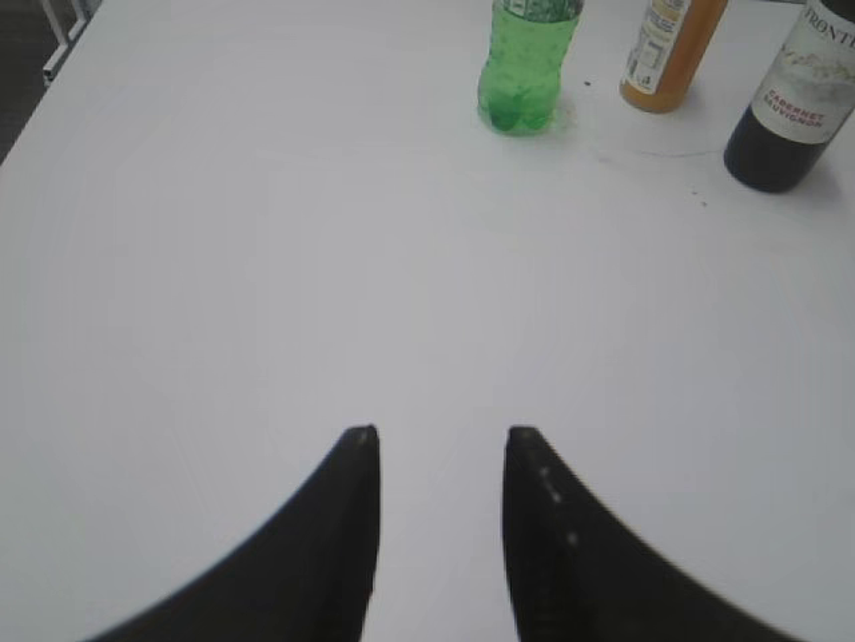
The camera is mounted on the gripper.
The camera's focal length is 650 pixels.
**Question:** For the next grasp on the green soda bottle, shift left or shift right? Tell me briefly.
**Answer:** Going by the photo, right.

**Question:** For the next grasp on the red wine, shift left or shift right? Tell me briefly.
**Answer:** Going by the photo, right.

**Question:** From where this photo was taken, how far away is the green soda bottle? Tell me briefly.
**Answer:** About 40.7cm.

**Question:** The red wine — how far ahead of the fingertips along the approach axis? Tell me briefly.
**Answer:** Still 30.5cm.

